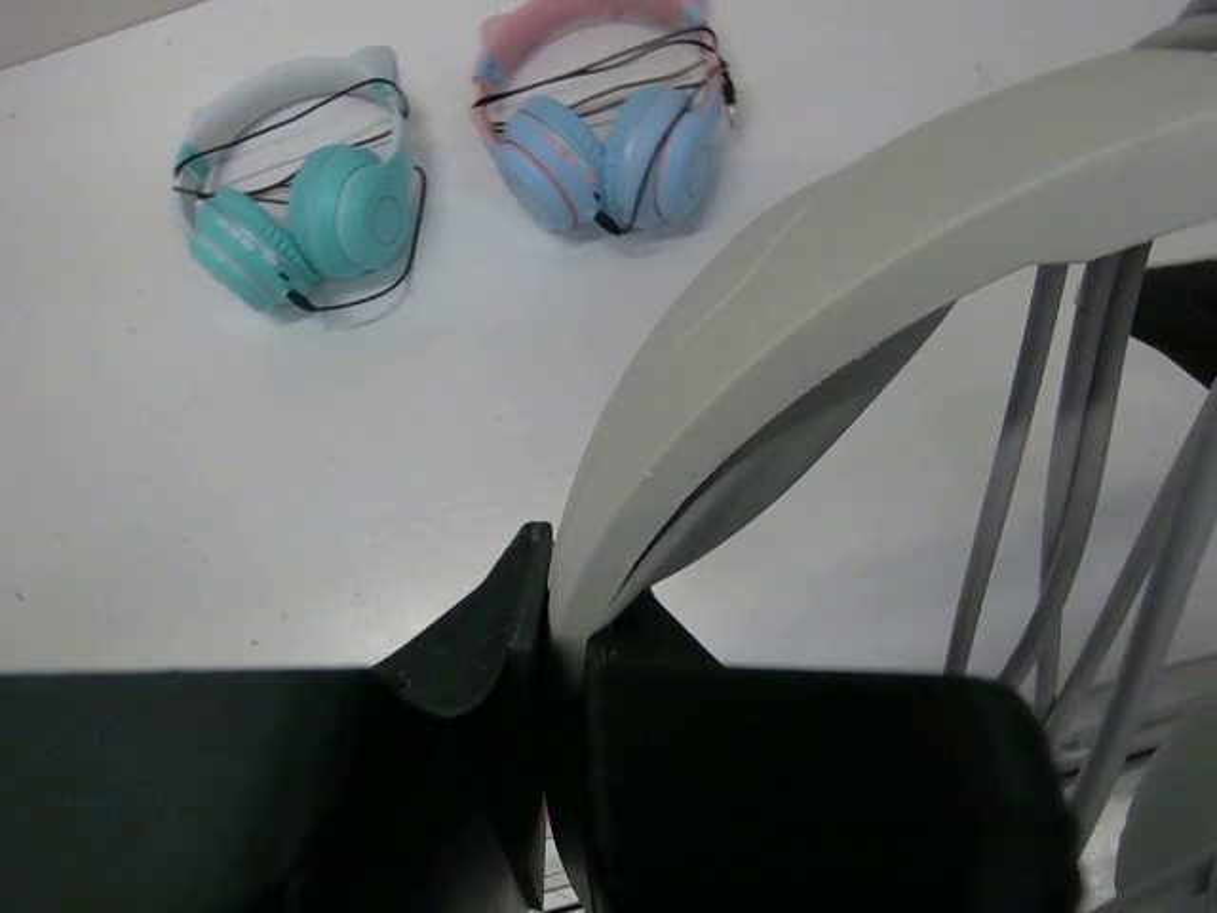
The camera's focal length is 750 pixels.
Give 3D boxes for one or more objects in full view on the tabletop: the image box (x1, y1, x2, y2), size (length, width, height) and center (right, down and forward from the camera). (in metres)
teal headphones: [173, 48, 426, 312], [0.217, 0.179, 0.076], [-0.226, -0.199, 0.527] m

